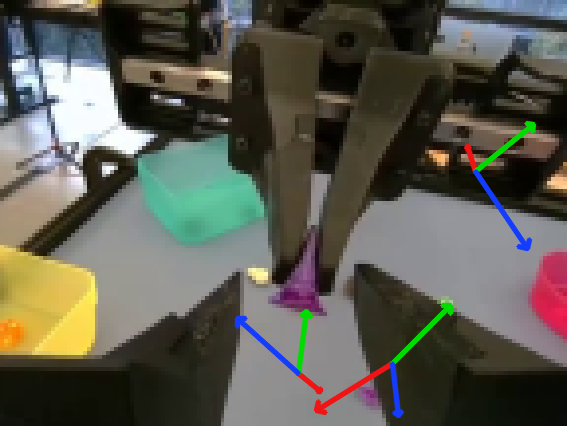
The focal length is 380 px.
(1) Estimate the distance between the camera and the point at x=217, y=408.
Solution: 74 millimeters
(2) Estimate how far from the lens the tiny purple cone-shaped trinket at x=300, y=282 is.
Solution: 105 millimeters
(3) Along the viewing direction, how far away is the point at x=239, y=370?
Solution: 328 millimeters
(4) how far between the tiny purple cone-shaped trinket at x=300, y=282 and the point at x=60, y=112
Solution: 3260 millimeters
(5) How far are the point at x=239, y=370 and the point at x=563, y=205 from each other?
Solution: 584 millimeters
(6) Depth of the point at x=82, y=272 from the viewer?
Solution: 305 millimeters
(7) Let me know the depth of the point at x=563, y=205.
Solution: 631 millimeters
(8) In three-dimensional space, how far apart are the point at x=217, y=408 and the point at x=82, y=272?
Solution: 279 millimeters
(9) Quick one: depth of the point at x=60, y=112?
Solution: 2776 millimeters
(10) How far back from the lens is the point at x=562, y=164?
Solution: 156 millimeters
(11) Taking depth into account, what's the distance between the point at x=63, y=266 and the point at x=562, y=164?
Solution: 336 millimeters
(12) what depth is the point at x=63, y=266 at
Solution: 307 millimeters
